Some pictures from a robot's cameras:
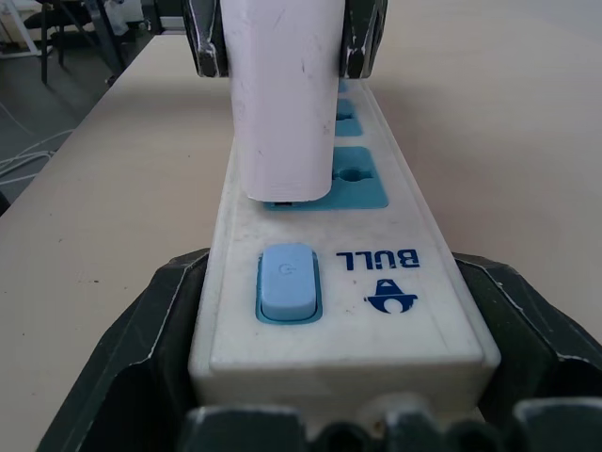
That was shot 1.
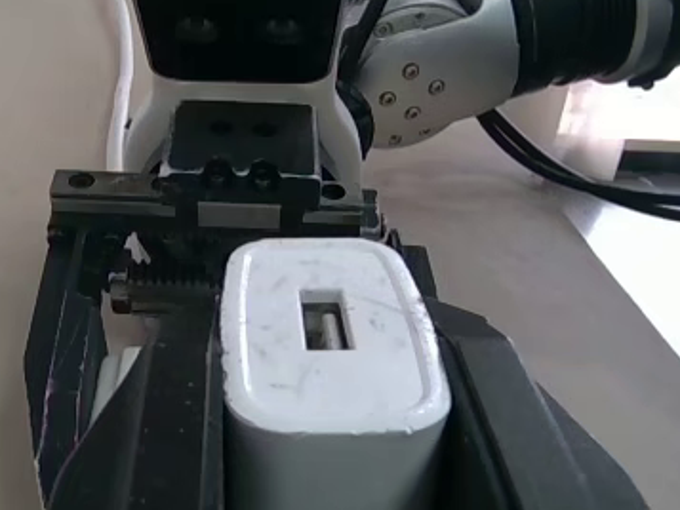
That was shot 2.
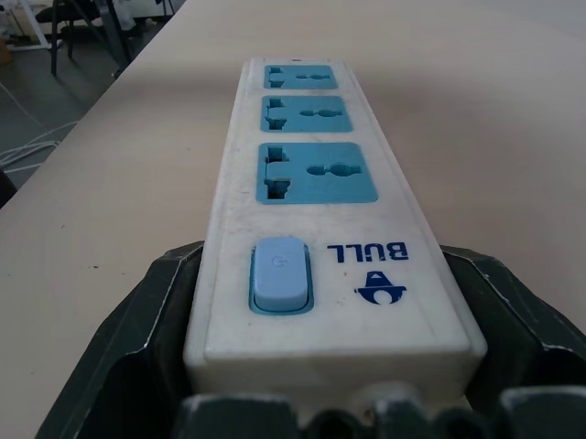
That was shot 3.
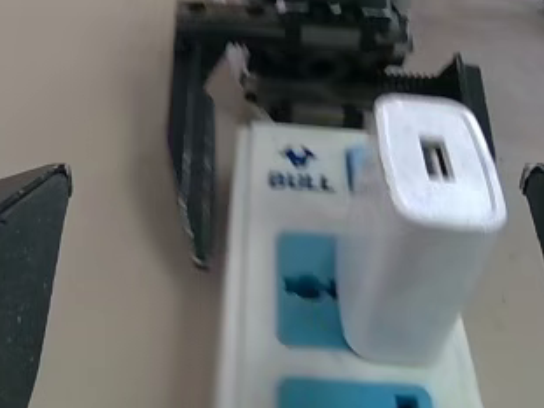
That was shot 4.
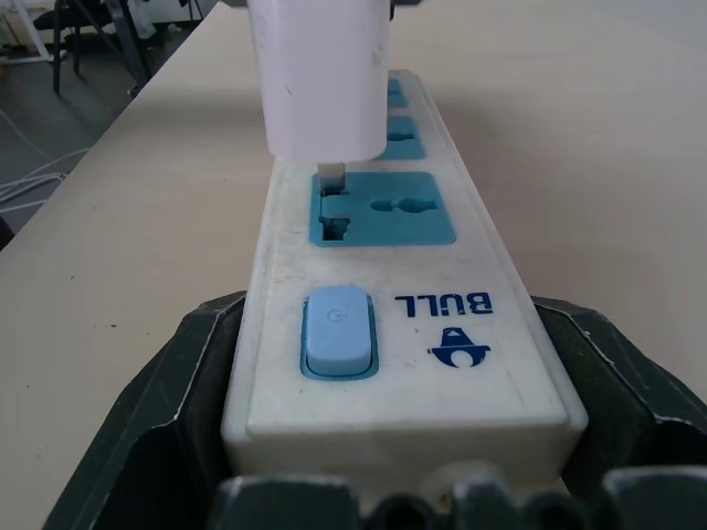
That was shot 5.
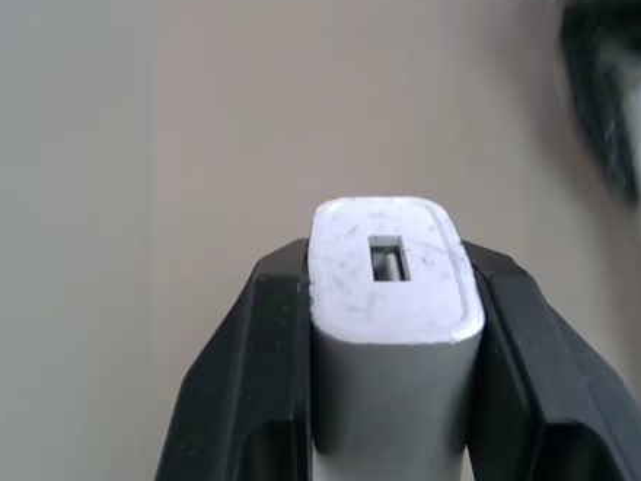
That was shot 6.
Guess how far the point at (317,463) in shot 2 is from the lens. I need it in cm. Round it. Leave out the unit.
7
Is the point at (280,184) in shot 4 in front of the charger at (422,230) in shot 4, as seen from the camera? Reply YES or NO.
NO
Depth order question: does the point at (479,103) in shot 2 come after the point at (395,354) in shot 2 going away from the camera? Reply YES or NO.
YES
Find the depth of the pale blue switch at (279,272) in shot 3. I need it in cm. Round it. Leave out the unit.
7
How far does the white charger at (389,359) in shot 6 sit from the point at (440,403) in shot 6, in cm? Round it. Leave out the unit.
1
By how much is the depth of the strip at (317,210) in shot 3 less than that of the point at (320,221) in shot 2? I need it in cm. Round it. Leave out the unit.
9
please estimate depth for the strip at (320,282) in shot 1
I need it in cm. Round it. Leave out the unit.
7
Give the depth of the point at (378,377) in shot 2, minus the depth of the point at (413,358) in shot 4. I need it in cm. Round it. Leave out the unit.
-8
